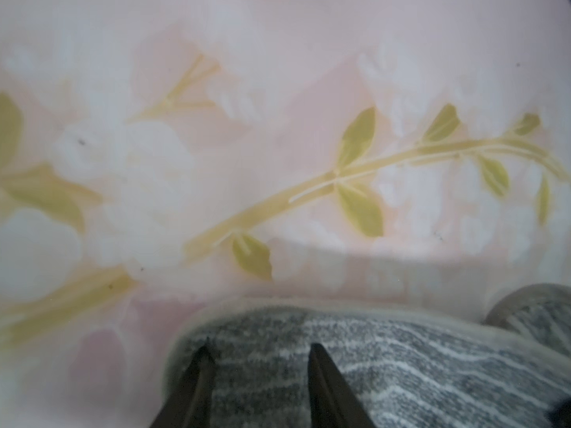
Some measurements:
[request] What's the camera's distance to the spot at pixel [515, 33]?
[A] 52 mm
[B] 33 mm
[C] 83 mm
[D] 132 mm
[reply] [D]
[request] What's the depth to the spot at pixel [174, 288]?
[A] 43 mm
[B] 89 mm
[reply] [B]
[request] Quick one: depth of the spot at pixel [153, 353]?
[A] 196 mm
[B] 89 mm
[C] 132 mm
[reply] [B]
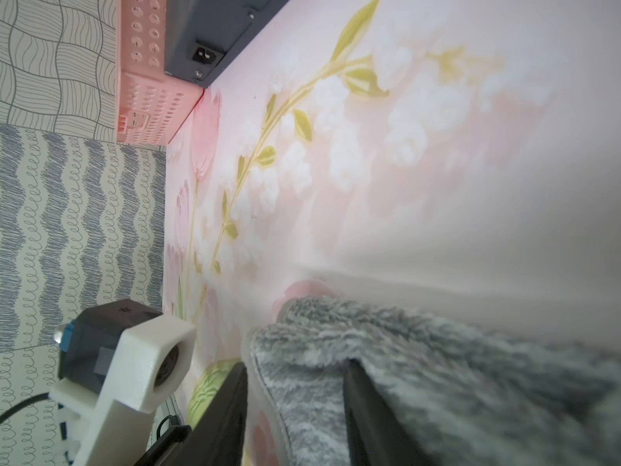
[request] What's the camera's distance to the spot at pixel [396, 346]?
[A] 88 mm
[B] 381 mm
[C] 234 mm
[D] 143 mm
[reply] [A]
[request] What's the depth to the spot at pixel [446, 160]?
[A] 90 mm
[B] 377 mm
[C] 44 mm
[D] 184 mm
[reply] [A]
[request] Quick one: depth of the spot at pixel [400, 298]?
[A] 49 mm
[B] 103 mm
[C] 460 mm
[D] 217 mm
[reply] [B]
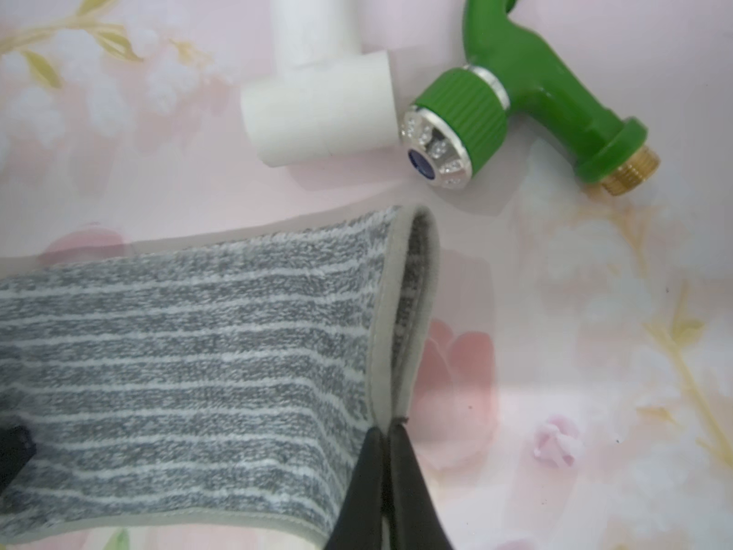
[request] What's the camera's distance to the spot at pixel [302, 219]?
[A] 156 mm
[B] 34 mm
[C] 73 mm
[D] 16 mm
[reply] [A]
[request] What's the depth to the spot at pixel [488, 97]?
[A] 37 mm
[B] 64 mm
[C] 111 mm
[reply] [C]
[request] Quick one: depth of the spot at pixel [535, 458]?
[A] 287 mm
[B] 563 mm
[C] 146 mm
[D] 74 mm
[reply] [C]
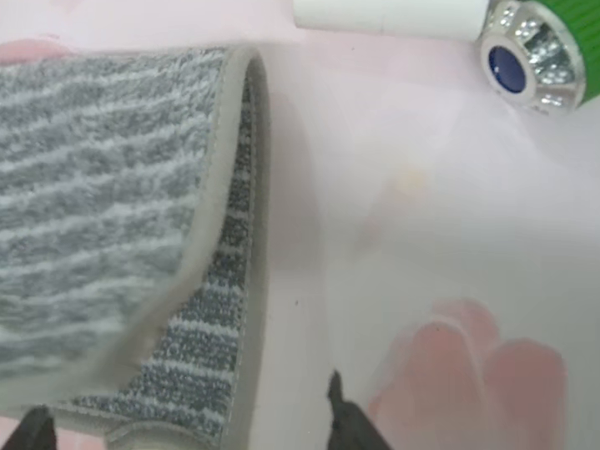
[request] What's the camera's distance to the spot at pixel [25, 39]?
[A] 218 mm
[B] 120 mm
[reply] [A]
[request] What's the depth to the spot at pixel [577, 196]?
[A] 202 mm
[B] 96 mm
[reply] [A]
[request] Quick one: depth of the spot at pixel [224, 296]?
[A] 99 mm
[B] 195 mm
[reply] [B]
